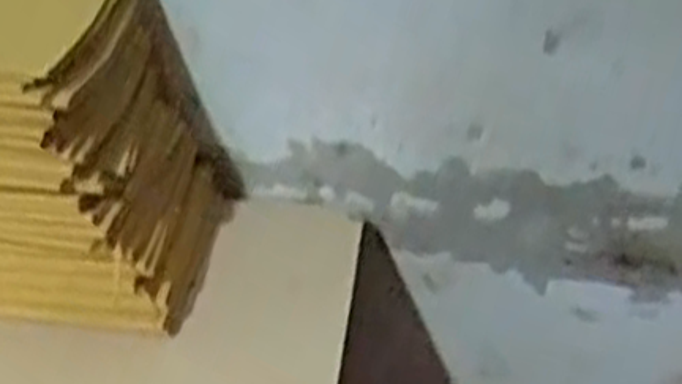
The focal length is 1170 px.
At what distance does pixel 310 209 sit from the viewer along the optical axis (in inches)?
29.12

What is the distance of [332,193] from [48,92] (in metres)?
0.249

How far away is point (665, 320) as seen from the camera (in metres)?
0.778

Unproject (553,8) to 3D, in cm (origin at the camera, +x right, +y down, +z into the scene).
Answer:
(12.5, -10.8, 69.9)

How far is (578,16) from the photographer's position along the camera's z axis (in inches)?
28.37

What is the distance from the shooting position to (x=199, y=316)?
0.666 meters

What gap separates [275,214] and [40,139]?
0.212 metres

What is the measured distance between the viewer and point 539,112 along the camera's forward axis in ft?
2.472

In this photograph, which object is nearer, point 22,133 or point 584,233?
point 22,133

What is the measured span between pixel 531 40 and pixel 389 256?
6.48 inches

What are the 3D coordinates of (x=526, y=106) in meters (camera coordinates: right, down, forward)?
(0.117, -0.054, 0.749)

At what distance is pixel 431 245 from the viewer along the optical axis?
765 millimetres

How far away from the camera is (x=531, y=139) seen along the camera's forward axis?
0.769m

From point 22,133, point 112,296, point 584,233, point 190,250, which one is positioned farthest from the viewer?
point 584,233

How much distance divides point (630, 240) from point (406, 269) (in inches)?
5.66

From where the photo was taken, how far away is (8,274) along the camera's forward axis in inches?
24.14

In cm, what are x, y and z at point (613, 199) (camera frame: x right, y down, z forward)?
(16.7, 0.5, 73.2)

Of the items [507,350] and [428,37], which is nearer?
[428,37]

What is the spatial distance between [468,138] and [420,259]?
90 mm

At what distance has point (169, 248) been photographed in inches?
26.09

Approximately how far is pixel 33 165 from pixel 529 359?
0.398m

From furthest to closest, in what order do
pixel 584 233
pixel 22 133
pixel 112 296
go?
pixel 584 233 > pixel 112 296 > pixel 22 133
